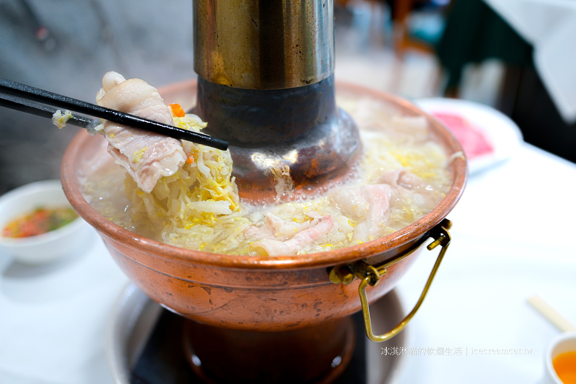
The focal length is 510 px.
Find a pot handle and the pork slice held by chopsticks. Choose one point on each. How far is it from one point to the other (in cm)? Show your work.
Pot handle: pixel (381, 270), depth: about 37.4 cm
Pork slice held by chopsticks: pixel (138, 141), depth: about 37.7 cm
Offset in the image plane: about 20.2 cm
Depth offset = 37.7 - 37.4 = 0.3 cm
Distance = sqrt(offset in the image plane^2 + depth offset^2) = sqrt(20.2^2 + 0.3^2) = 20.2 cm
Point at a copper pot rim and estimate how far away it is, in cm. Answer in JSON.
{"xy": [291, 259], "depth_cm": 35.0}
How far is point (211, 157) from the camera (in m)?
0.41
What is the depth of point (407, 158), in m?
0.53
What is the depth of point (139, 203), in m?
0.42
